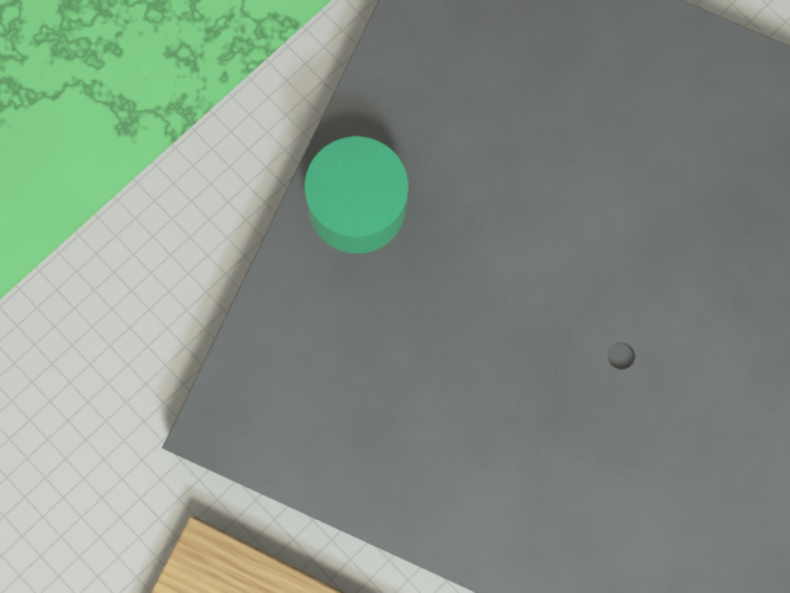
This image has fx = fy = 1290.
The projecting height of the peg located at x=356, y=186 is 2.4 cm.
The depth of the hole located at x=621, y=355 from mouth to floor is 0.4 cm.
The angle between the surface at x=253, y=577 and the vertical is 90 degrees.
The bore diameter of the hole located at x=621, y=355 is 0.9 cm.
